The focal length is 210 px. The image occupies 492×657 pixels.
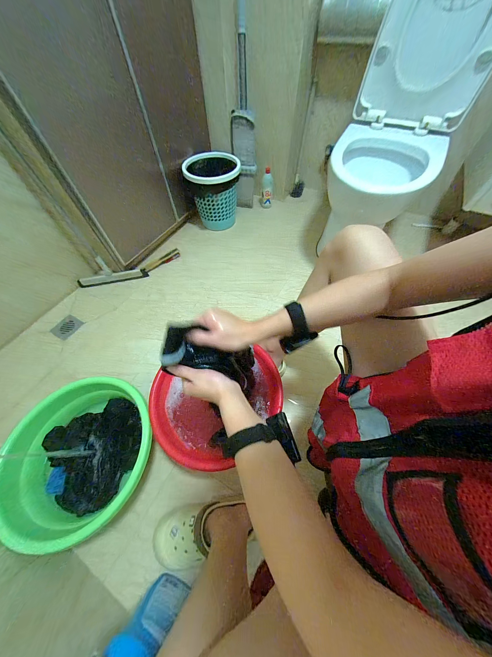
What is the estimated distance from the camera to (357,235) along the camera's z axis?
0.42 metres

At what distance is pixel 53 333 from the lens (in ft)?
2.77

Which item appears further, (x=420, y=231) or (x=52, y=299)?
(x=420, y=231)

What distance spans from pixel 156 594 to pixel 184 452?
0.24 meters

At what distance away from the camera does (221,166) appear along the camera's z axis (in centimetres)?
106.9

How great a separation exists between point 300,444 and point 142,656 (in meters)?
0.46

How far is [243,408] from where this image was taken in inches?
12.09

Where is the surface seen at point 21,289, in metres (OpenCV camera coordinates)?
(-0.876, -0.152, 0.810)

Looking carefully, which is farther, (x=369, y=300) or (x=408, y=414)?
(x=369, y=300)

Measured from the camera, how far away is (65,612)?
39.1 cm

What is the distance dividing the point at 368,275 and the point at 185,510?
2.236 feet

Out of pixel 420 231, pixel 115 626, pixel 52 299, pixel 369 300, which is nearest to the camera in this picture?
pixel 369 300

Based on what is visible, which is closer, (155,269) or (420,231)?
(155,269)

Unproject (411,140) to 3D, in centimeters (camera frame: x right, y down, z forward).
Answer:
(61.3, -69.6, 77.1)

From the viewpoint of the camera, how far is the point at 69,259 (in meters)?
0.89

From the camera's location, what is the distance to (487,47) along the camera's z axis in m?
0.60

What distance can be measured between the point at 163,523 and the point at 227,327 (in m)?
0.54

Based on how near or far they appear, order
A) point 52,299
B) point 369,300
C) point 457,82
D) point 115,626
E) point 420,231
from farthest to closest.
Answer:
point 420,231
point 52,299
point 457,82
point 115,626
point 369,300

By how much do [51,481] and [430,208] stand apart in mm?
1787

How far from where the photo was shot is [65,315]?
875 mm

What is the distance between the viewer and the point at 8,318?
797 mm

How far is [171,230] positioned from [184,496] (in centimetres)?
111.4

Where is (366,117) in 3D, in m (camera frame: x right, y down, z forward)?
(0.464, -0.813, 0.805)
